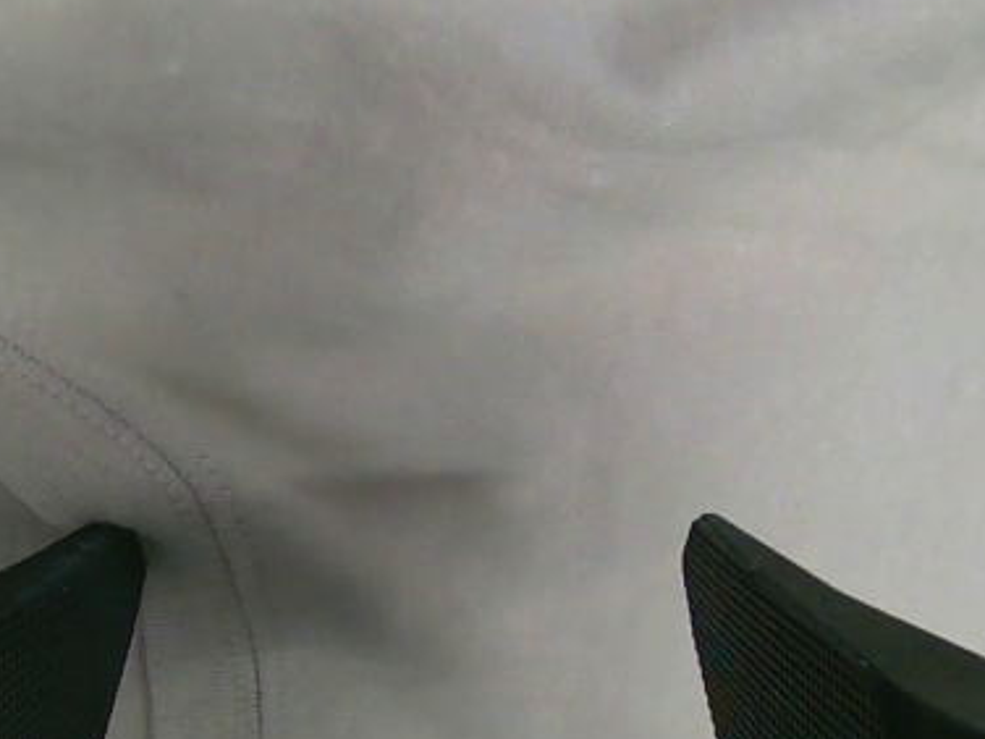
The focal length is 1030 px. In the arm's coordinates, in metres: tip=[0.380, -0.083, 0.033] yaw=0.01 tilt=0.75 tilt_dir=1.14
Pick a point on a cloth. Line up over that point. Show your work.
Cloth: pixel (391, 189)
Spot straight below the gripper: (368, 507)
Gap right in the picture: about 0.004 m
Gap up in the picture: about 0.050 m
Picture right, in the arm's axes = (cos(yaw), sin(yaw)) = (cos(0.01), sin(0.01)) = (1.000, 0.010)
Picture up, in the arm's axes = (-sin(yaw), cos(yaw)) = (-0.010, 1.000)
Move = gap right * picture right + gap up * picture up = 0.004 * (1.000, 0.010) + 0.050 * (-0.010, 1.000) = (0.004, 0.050) m
New position = tip + move = (0.380, -0.083) + (0.004, 0.050) = (0.384, -0.033) m
Length of the move = sqrt(0.004^2 + 0.050^2) = 0.050 m
Lined up already (within 0.02 m)? 0.050 >= 0.02, so no
